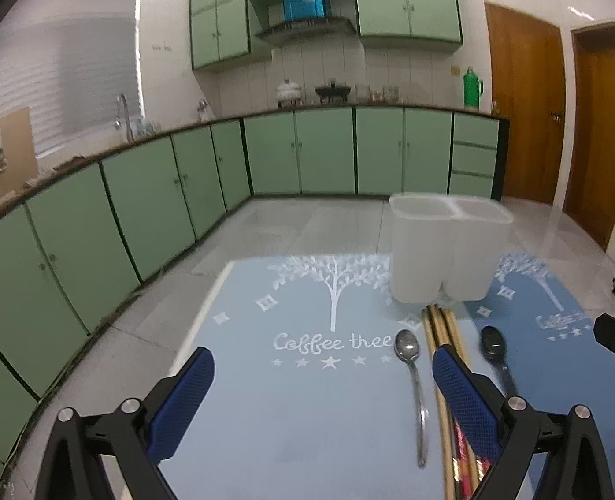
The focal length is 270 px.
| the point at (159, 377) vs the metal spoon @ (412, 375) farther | The point at (159, 377). |
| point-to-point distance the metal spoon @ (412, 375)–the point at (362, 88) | 2.11m. |
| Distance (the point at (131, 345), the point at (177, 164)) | 1.04m. |
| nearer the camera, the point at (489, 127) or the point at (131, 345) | The point at (131, 345). |
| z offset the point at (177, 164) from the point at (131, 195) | 0.27m. |
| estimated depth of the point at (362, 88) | 1.80m. |
